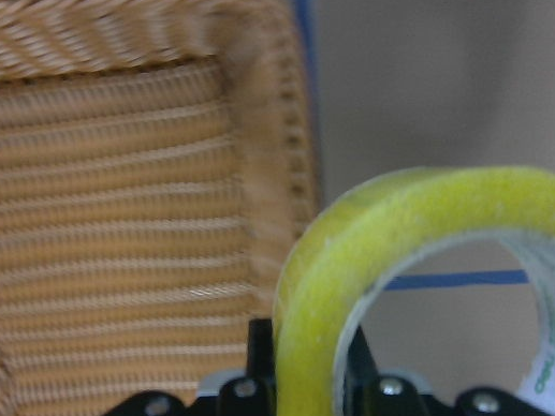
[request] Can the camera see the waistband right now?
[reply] no
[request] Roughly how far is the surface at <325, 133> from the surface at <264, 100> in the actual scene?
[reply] 0.07 metres
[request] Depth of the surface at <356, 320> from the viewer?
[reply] 0.12 metres
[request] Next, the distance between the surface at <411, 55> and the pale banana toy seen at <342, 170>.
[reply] pale banana toy not visible
